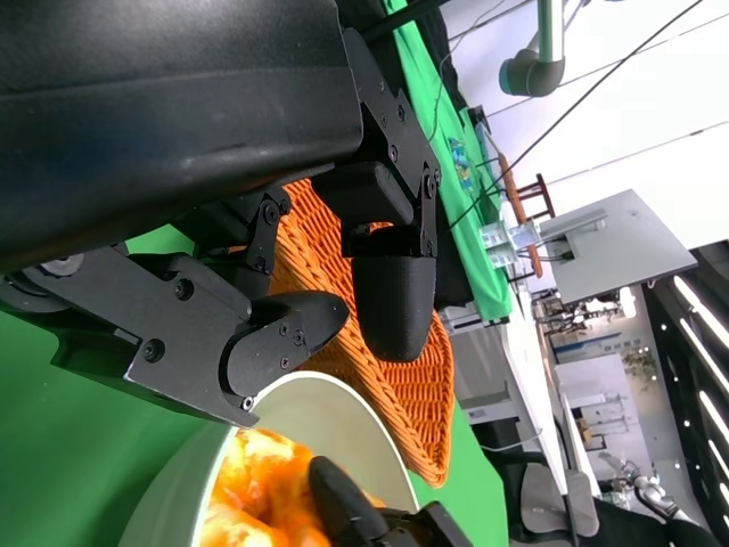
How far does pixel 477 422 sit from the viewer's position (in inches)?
51.91

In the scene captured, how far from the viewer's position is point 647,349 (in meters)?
5.210

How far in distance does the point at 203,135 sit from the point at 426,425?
1.298 feet

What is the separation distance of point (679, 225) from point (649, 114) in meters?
0.585

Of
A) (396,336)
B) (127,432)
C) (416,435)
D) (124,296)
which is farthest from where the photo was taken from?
(416,435)

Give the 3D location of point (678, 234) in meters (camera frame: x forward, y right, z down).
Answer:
(2.085, 1.450, -0.191)

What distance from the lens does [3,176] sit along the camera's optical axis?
2.11 inches

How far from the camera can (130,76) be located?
6.1 cm

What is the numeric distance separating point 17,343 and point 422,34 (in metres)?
1.024

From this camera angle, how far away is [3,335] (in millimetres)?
195

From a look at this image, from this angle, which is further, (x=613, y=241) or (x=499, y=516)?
(x=613, y=241)

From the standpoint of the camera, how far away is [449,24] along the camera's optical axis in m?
1.736

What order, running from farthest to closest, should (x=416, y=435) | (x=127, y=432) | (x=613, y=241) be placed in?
1. (x=613, y=241)
2. (x=416, y=435)
3. (x=127, y=432)

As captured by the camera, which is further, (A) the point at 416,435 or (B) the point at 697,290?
(B) the point at 697,290

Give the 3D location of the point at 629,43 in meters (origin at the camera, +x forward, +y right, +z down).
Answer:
(1.701, 0.995, -0.893)

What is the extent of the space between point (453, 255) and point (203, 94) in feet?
3.143

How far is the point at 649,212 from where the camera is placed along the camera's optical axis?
1.430 metres

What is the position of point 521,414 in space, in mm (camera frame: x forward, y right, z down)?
(1268, 425, 399)

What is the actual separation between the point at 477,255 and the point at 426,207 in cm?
86.6

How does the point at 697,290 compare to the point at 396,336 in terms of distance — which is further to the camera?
the point at 697,290

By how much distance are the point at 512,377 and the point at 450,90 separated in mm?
786

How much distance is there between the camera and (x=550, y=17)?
1250 millimetres

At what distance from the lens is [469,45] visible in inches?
69.44
